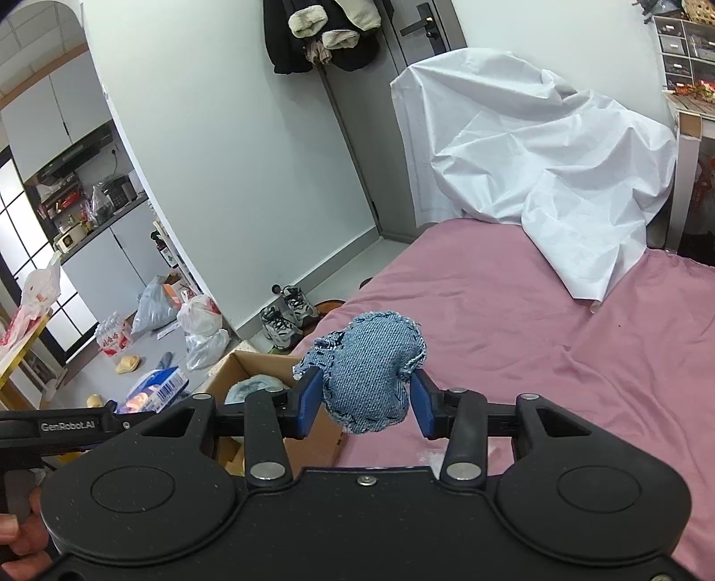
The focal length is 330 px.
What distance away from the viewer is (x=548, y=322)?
0.381 metres

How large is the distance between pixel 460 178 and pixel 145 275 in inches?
91.02

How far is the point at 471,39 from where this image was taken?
78.3 centimetres

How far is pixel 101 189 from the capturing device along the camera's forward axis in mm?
1804

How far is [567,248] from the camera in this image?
1.476 feet

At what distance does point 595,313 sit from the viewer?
344 mm

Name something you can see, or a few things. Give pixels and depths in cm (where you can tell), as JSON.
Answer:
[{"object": "stuffed denim cushion", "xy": [367, 376], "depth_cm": 13.2}, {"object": "tissue pack", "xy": [157, 391]}, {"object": "box", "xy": [233, 371], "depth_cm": 40.5}, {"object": "pink bedsheet", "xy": [536, 335], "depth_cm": 37.2}]

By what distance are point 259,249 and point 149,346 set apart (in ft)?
3.370

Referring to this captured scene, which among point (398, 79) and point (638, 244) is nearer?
point (638, 244)

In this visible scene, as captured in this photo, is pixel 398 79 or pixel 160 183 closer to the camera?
pixel 398 79

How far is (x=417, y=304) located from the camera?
506 mm

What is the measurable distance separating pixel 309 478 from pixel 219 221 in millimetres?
1372

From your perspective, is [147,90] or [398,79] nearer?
[398,79]

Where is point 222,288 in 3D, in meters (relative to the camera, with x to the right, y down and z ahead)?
(-0.614, -0.026, 1.330)

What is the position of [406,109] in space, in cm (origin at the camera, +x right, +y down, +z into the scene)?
(9.5, -44.3, 70.8)

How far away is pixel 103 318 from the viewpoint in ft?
6.216

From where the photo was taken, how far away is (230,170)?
1218 mm

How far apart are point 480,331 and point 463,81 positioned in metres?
0.580
